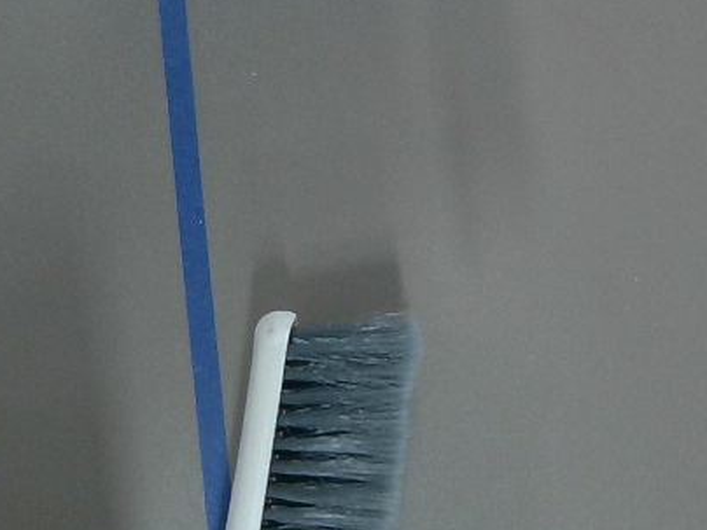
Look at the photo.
[request] Estimate depth: the spot at [545, 313]. Use inches.
[reply] 13 inches
[request] Depth to the spot at [98, 151], please. Use inches.
[reply] 12 inches
[request] Quick check: how far is the spot at [139, 21] from the spot at [98, 151], in inches?
[reply] 2 inches
[request] The spot at [347, 492] is less than 20 inches from camera, true?
[reply] Yep
